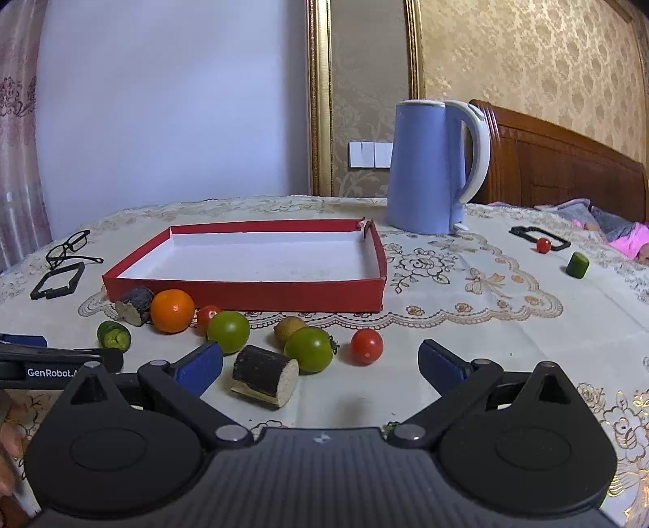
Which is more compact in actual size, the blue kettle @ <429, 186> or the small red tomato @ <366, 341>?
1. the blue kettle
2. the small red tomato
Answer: 2.
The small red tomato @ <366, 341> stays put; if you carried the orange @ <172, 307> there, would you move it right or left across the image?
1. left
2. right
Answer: 2.
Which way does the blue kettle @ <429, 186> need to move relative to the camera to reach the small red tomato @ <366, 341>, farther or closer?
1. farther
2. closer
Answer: 2.
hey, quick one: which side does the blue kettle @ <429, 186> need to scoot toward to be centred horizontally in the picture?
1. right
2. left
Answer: 2.
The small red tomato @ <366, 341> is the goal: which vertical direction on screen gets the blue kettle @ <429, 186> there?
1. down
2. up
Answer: 1.
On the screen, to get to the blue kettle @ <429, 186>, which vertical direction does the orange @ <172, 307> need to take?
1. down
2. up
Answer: 2.
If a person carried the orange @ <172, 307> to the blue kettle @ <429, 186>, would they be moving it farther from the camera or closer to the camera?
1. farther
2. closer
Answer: 1.
